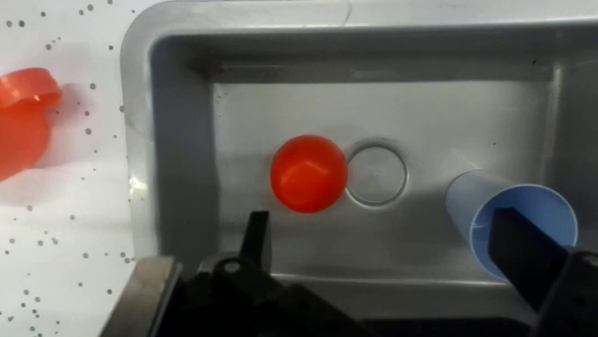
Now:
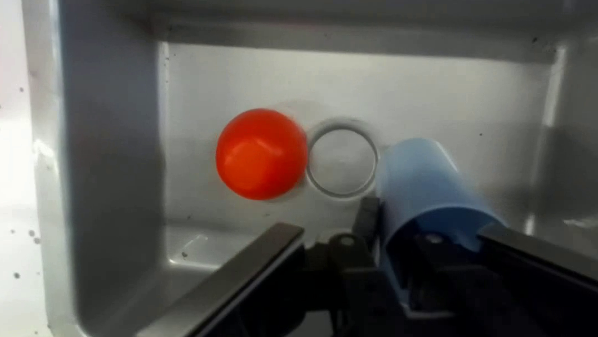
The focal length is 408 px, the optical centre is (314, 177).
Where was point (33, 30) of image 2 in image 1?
[127, 88]
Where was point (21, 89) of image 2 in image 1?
[115, 136]
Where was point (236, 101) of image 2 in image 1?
[280, 129]
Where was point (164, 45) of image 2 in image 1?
[217, 86]
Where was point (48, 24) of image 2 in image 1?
[140, 82]
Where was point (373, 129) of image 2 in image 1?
[401, 145]
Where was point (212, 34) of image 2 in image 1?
[258, 74]
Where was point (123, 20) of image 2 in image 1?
[187, 70]
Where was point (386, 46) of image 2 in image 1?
[408, 75]
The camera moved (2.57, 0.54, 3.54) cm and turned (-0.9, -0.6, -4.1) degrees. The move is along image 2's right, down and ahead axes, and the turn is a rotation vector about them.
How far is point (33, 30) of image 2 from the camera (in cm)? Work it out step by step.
In image 1: (127, 88)
Lens distortion: small
Without the rotation = (127, 88) rotated by (0.9, 0.6, 4.1) degrees = (138, 69)
Disparity in x = 138 - 33 = 105 px
Pixels from centre = 138 - 314 = -176 px
Depth = (focal length * move right - pixels from centre * move ahead) / disparity = (408 * 2.57 - (-176) * 3.54) / 105 = (1048.56 - (-623.04)) / 105 = 1671.6 / 105 = 15.9 cm
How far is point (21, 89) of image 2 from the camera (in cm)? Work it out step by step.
In image 1: (115, 136)
Lens distortion: small
Without the rotation = (115, 136) rotated by (0.9, 0.6, 4.1) degrees = (124, 116)
Disparity in x = 124 - 21 = 103 px
Pixels from centre = 124 - 314 = -190 px
Depth = (focal length * move right - pixels from centre * move ahead) / disparity = (408 * 2.57 - (-190) * 3.54) / 103 = (1048.56 - (-672.6)) / 103 = 1721.16 / 103 = 16.7 cm
